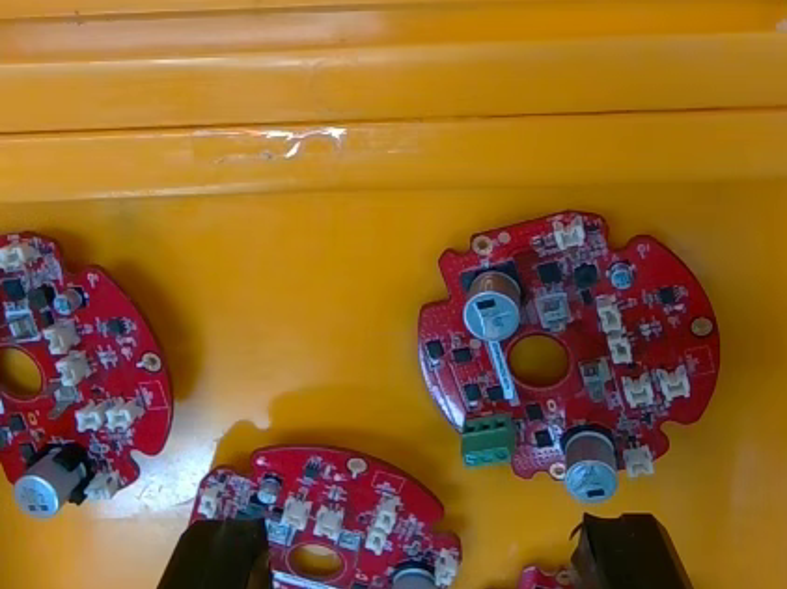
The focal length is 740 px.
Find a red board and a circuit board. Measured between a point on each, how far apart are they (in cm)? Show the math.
Red board: pixel (355, 493), depth ~ 23.7 cm
Circuit board: pixel (635, 338), depth ~ 21.9 cm
Difference in the image plane ~ 10.1 cm
Depth difference = 23.7 - 21.9 = 1.8 cm
Distance = sqrt(difference in the image plane**2 + depth difference**2) = sqrt(10.1**2 + 1.8**2) = 10.3 cm
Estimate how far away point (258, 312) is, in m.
0.23
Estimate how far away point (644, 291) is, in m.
0.21
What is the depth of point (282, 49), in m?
0.15
